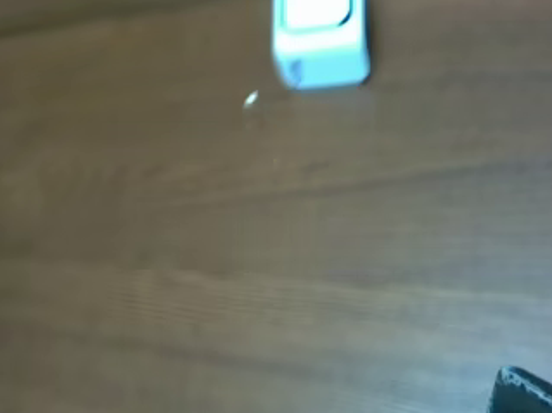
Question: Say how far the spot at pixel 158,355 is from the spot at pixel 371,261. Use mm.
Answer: 212 mm

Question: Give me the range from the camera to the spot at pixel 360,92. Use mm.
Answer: 583 mm

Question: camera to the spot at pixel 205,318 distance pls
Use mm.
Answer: 519 mm

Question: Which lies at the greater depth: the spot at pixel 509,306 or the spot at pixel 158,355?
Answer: The spot at pixel 158,355

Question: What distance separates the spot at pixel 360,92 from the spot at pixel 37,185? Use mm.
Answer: 407 mm

